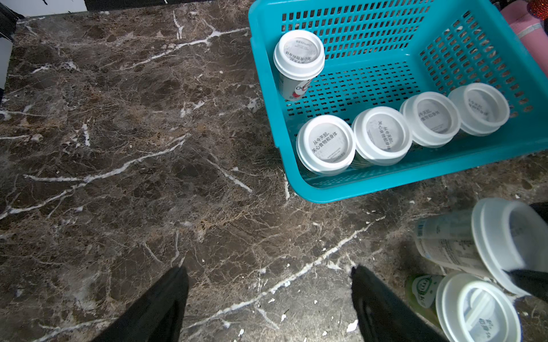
- Tell me the gap between the fingertips and the yogurt cup at (299, 55).
- Measured from the fingertips, the yogurt cup at (299, 55) is 0.270 m away.
